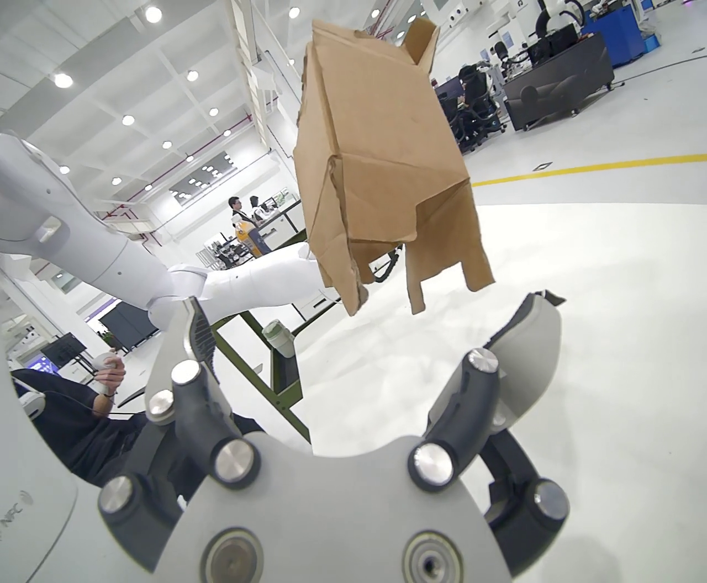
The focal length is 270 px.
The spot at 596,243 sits 0.35 m from the camera.
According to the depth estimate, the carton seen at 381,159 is 0.13 m from the camera.
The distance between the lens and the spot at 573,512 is 0.17 m.
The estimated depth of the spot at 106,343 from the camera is 3.89 m.
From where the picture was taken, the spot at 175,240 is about 5.44 m away.
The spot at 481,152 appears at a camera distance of 3.80 m.
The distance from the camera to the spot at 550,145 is 2.53 m.
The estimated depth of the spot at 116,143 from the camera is 4.49 m.
